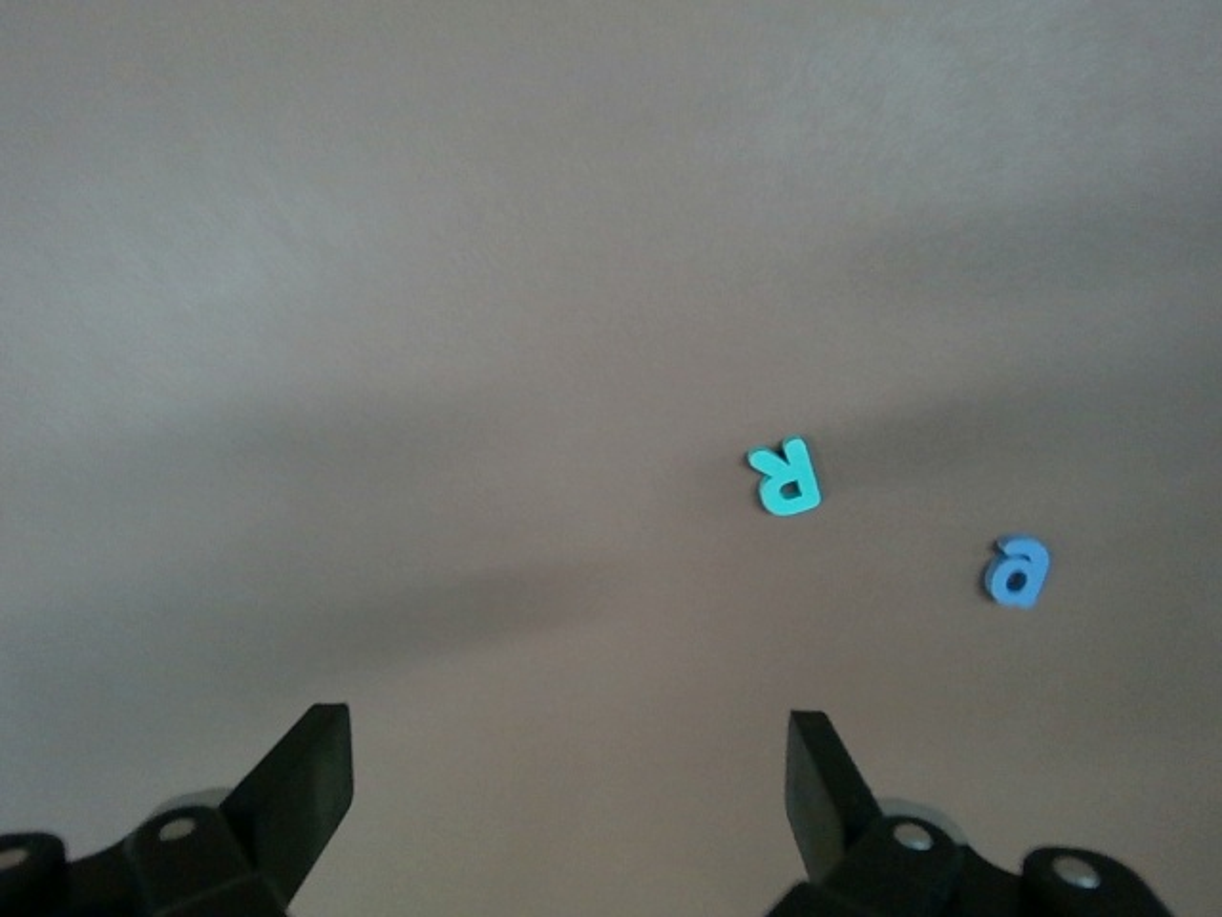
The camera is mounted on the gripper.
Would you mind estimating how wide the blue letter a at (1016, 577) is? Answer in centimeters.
2.6
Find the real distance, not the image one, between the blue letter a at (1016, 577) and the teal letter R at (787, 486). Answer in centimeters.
12.1
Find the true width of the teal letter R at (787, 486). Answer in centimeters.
2.5
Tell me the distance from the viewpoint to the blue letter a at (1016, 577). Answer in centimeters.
35.1
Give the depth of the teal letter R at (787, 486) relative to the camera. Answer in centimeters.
34.0
